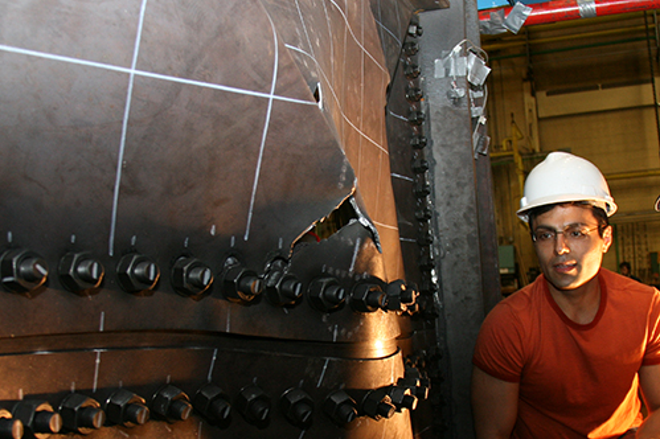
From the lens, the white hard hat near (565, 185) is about 2.52 m away.
